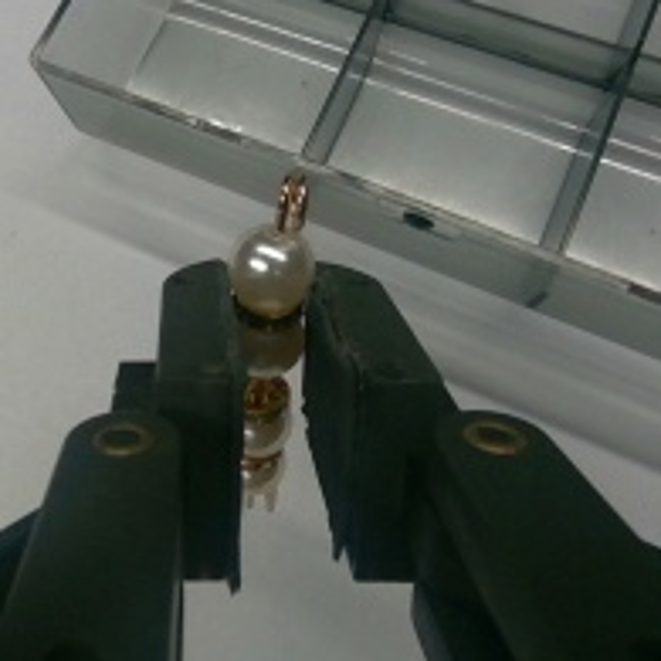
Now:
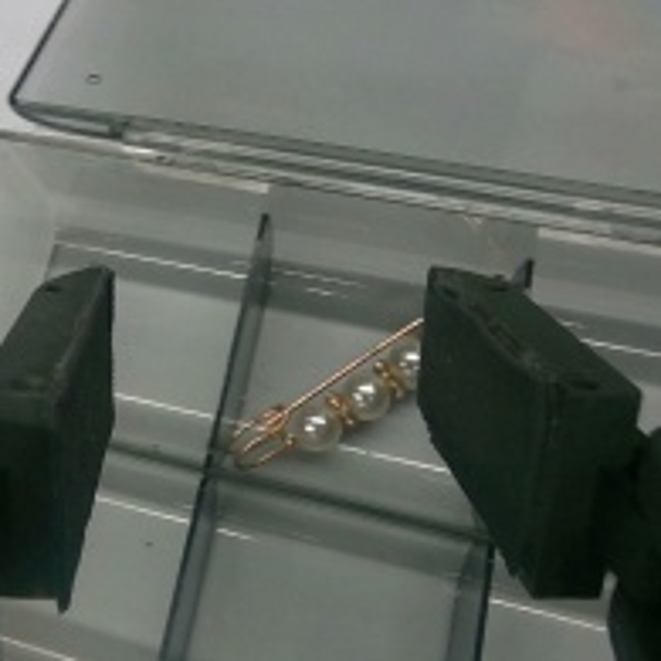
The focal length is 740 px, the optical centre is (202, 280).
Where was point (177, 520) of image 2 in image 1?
[330, 69]
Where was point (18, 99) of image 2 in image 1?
out of view
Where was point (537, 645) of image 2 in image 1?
[637, 199]
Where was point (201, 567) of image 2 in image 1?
[347, 106]
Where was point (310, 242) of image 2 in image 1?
out of view
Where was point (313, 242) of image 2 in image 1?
out of view
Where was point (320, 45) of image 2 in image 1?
out of view
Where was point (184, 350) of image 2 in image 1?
out of view
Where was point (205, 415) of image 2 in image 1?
out of view
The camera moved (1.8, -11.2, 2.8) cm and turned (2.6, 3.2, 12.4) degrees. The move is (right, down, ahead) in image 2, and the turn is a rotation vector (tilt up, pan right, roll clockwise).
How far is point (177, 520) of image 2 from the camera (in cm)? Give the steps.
Same point in image 1: (330, 69)
Lens distortion: small
Corrected for the turn = (330, 69) rotated by (-2.6, -3.2, -12.4) degrees = (243, 88)
Disparity in y = 88 − 520 = -432 px
Pixels from centre = 88 − 280 = -192 px
Depth = (focal length × move down − pixels from centre × move ahead) ÷ disparity = (740 × (-11.2) − (-192) × 2.8) ÷ (-432) = (-8288 − (-537.6)) ÷ (-432) = -7750.4 ÷ (-432) = 17.9 cm
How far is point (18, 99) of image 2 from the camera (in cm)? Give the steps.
Same point in image 1: out of view, so can't triangulate
Depth by eye ≈ 17.0 cm
